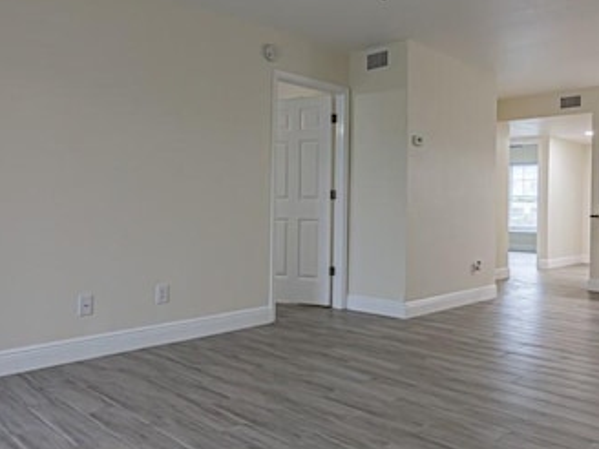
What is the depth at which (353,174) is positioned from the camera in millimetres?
5316

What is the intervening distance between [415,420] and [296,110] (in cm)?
384

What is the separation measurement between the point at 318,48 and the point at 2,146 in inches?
114

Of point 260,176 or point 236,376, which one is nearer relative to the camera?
point 236,376

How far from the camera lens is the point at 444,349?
12.5ft

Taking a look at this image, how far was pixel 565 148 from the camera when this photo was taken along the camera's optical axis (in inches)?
359

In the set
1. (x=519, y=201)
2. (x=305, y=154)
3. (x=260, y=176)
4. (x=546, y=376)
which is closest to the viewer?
(x=546, y=376)

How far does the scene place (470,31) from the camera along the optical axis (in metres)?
4.54

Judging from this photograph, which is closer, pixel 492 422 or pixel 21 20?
pixel 492 422

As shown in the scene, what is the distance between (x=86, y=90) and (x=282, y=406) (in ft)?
8.07

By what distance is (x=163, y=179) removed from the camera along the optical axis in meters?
4.07

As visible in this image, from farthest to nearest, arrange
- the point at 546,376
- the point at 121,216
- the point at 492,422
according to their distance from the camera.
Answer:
1. the point at 121,216
2. the point at 546,376
3. the point at 492,422

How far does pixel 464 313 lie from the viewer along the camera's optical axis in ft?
16.8

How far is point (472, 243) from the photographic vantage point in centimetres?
572

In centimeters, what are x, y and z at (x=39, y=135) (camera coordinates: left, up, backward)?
(163, 56, -349)

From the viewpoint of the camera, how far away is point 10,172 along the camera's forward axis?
3393mm

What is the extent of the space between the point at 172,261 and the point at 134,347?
684 millimetres

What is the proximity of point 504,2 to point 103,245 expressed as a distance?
345cm

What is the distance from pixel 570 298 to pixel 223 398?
475cm

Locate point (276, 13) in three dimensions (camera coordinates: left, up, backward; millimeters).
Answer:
(167, 1725, -4310)

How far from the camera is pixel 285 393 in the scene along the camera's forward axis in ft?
9.81

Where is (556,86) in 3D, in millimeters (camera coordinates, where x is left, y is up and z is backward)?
(-3396, 1816, -6584)
